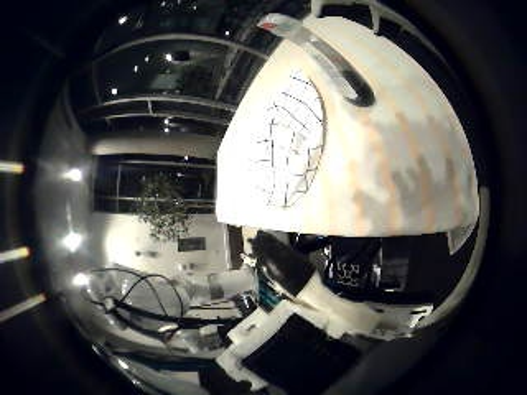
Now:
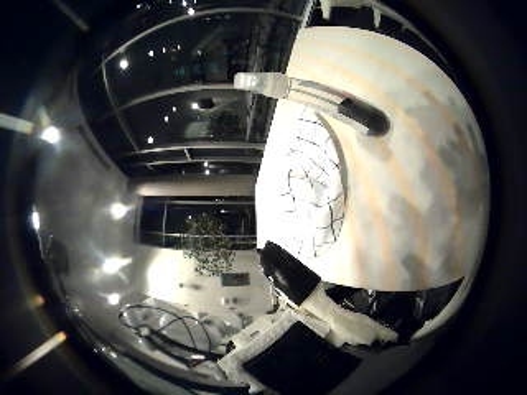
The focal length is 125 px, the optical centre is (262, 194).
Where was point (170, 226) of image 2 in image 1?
[124, 189]
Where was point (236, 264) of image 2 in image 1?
[192, 228]
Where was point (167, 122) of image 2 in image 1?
[135, 72]
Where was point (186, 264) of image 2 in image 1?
[142, 229]
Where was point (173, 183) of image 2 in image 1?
[131, 140]
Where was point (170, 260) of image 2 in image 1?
[125, 226]
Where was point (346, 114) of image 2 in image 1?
[344, 77]
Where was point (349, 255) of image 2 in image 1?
[320, 204]
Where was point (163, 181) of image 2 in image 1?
[121, 138]
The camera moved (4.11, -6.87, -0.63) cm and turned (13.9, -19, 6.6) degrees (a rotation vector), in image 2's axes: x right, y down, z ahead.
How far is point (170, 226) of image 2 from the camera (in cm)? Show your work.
Match in image 1: (124, 189)
Lens distortion: too large to triangulate
Depth by eye ≈ 331.9 cm
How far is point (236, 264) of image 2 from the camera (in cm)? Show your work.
Match in image 1: (192, 228)
Lens distortion: too large to triangulate
Depth by eye ≈ 299.8 cm
